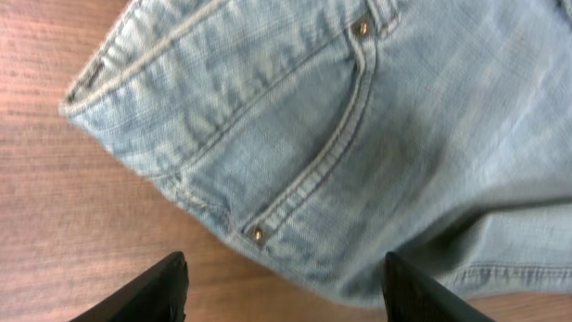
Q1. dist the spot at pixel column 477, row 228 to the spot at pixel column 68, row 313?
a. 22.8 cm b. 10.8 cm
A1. a

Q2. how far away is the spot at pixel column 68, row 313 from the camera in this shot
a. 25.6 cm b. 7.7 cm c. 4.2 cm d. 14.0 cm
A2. d

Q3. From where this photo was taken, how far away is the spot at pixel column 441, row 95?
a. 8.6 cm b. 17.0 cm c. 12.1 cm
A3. b

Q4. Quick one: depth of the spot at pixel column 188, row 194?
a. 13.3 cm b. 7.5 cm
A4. a

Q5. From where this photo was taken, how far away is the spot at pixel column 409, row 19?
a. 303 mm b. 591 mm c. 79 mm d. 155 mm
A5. d

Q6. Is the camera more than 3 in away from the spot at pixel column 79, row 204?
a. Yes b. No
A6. a

